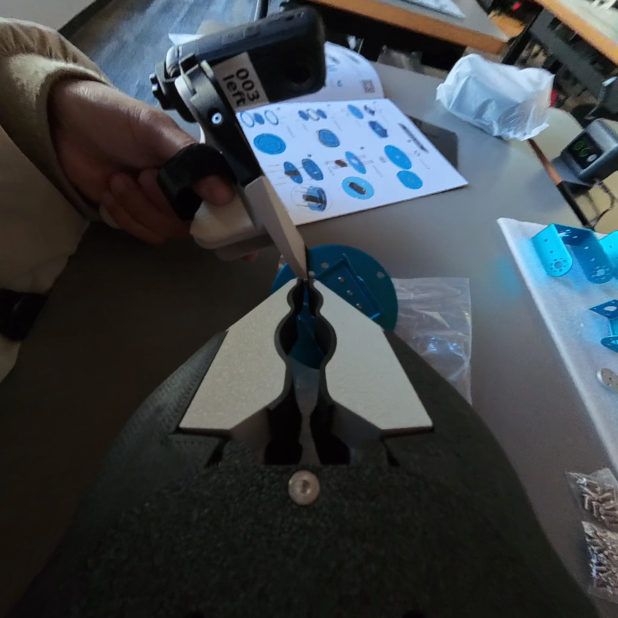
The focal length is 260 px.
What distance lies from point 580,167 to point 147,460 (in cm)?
65.6

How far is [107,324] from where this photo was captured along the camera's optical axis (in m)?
0.186

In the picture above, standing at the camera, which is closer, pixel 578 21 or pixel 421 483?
pixel 421 483

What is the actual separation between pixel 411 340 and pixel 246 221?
6.45 inches

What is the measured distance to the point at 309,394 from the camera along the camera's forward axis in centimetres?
18.9

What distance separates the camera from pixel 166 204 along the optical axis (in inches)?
6.93

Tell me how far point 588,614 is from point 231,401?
0.073 m

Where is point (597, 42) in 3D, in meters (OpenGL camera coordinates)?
(1.200, 1.110, -1.079)

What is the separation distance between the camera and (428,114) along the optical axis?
436 mm

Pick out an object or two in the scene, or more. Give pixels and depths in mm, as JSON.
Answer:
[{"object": "desk", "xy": [435, 240], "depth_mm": 292}, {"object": "blue round plate", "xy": [384, 301], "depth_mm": 159}]

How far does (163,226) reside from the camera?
189 mm

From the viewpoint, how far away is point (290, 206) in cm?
27.5

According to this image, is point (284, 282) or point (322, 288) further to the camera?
point (284, 282)

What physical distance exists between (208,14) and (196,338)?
132.92 inches

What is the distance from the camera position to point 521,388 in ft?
0.734

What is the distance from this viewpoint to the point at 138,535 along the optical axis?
0.144 ft

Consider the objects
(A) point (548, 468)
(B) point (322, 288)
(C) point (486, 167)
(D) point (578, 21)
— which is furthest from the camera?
(D) point (578, 21)

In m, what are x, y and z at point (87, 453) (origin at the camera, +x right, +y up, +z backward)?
(-0.128, -0.084, -0.150)
